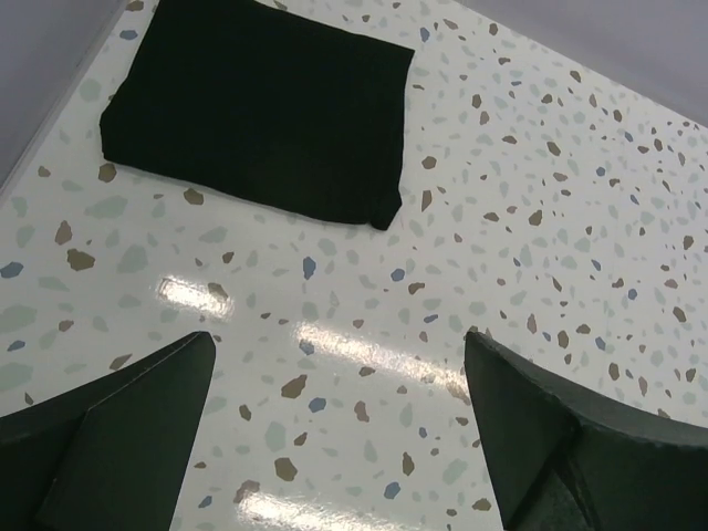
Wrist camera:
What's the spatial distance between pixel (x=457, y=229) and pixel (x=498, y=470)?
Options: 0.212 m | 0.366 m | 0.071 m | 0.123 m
0.366 m
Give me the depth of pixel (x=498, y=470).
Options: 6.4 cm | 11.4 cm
11.4 cm
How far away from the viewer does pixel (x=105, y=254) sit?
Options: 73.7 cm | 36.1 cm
36.1 cm
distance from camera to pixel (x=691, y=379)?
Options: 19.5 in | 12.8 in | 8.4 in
19.5 in
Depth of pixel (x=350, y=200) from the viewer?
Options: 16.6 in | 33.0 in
16.6 in
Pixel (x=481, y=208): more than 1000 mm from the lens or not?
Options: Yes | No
No
